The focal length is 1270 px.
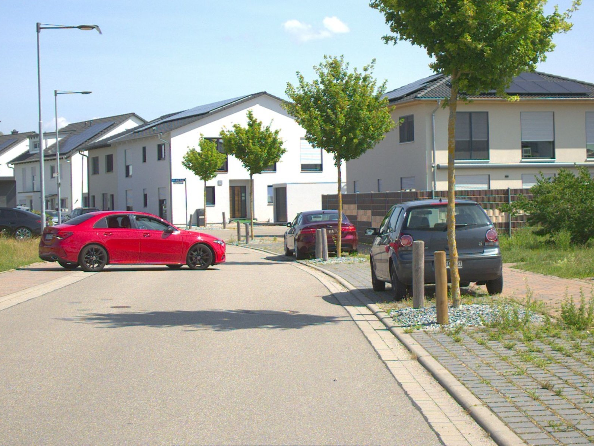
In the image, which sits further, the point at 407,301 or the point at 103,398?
the point at 407,301

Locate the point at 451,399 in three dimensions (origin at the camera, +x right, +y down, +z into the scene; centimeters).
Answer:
(119, 135, 982)

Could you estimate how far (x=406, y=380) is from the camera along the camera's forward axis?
1095cm

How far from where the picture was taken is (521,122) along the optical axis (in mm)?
56034

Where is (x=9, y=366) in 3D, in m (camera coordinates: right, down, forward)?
(-2.64, 1.31, 11.63)

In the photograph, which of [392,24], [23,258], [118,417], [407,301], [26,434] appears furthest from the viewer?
[23,258]

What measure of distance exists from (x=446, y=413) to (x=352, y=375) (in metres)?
2.21

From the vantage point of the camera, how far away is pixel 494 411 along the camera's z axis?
355 inches

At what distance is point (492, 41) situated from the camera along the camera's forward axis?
1505cm

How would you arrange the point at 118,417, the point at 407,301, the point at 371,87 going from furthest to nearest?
the point at 371,87 → the point at 407,301 → the point at 118,417

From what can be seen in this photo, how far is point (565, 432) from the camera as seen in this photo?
814cm

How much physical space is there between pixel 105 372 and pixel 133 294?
9825 millimetres

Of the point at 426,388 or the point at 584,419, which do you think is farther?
the point at 426,388

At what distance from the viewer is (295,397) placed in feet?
32.7

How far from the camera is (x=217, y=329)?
15095mm

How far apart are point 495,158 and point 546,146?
114 inches

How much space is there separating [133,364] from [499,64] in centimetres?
596

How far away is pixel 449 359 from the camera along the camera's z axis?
12.0 metres

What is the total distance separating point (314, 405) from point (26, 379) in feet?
8.79

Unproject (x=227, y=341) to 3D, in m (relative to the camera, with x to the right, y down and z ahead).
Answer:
(-0.76, 1.27, 13.79)

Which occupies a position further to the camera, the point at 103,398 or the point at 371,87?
the point at 371,87

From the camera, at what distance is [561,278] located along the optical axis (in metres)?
22.4

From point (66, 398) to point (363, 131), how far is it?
25044 millimetres
